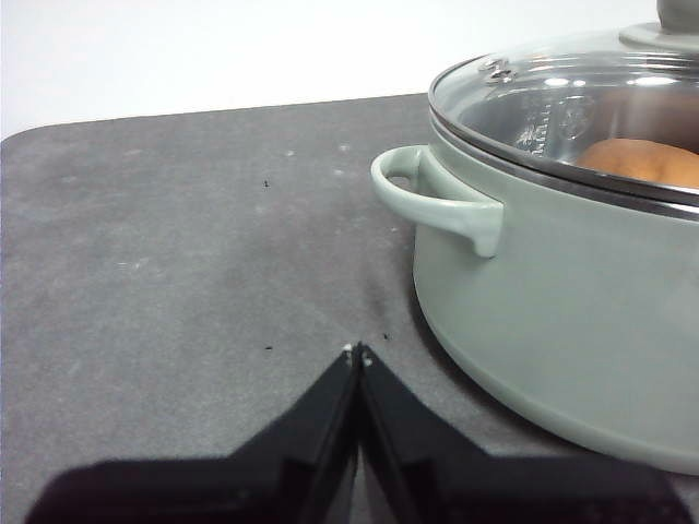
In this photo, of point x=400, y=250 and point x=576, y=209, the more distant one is point x=400, y=250.
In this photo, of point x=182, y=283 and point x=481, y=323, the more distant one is point x=182, y=283.
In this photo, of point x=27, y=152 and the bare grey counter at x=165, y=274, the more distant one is point x=27, y=152.
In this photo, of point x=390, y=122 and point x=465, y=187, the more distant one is point x=390, y=122.
